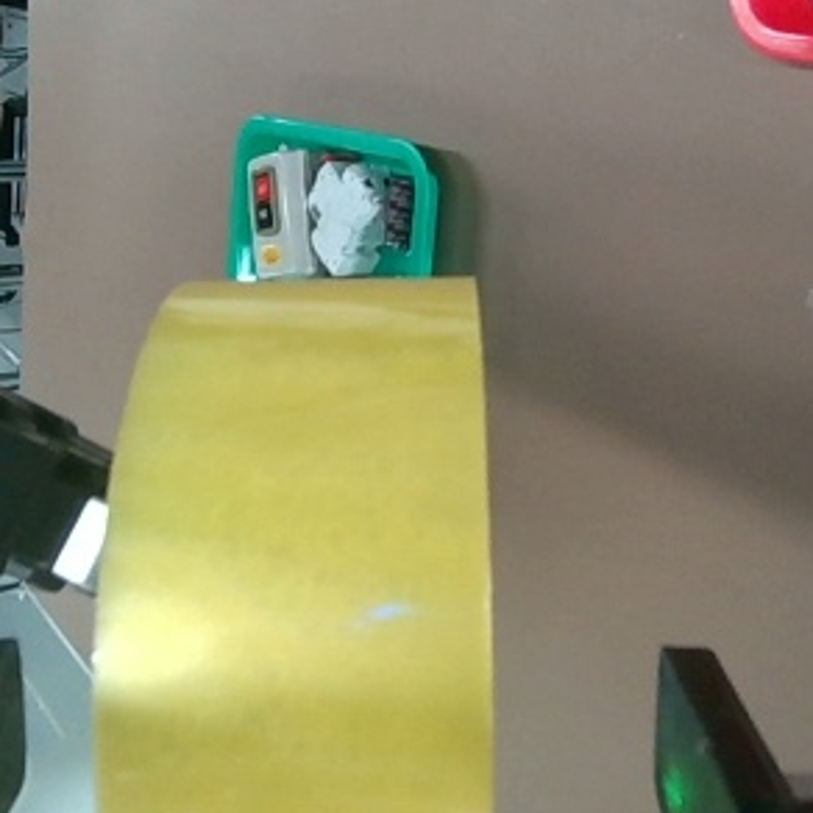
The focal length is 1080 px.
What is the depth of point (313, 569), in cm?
22.5
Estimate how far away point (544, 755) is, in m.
0.73
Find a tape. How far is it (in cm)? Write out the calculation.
Location: (293, 739)
Endpoints: (101, 609), (488, 609)
Size in the image = 488 − 101 = 387 px
Actual size ≈ 8.0 cm
Depth = focal length × actual size / size in the image = 1080 × 8.0 / 387 = 22.3 cm
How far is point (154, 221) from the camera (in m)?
1.15
